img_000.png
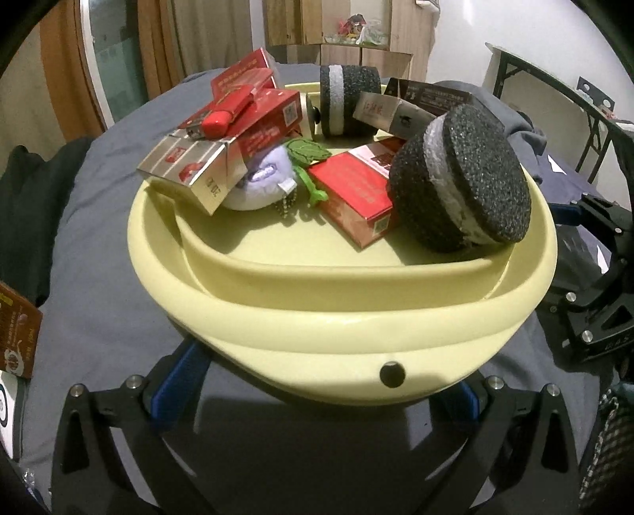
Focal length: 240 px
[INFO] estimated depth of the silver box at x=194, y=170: 9 centimetres
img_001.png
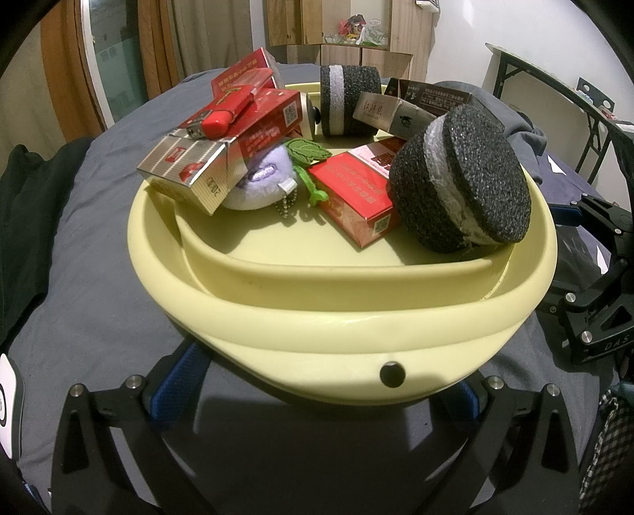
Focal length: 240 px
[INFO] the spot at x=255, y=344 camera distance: 6 centimetres
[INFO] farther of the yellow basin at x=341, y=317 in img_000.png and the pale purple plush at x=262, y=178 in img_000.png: the pale purple plush
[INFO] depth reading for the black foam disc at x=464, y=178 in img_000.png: 7 centimetres
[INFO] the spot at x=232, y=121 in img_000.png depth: 10 centimetres
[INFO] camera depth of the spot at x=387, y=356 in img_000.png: 6 centimetres
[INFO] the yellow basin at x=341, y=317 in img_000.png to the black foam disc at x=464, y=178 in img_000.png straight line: 7 centimetres
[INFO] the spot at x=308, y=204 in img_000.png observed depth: 14 centimetres
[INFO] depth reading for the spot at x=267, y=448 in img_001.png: 8 centimetres
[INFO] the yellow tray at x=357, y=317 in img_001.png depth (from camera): 6 centimetres
